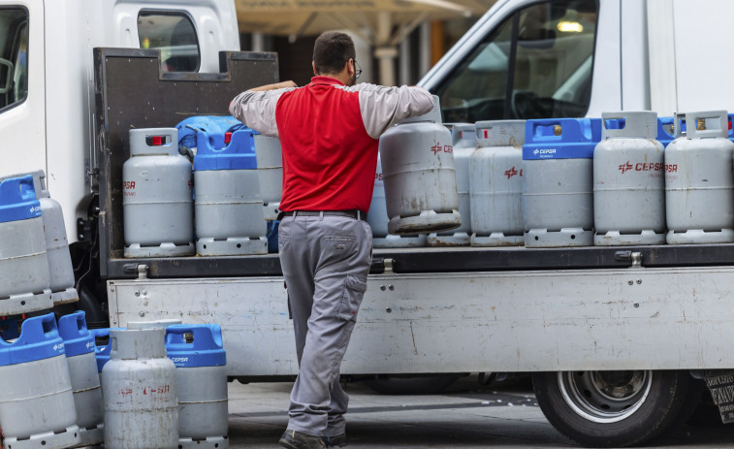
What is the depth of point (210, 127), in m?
13.88
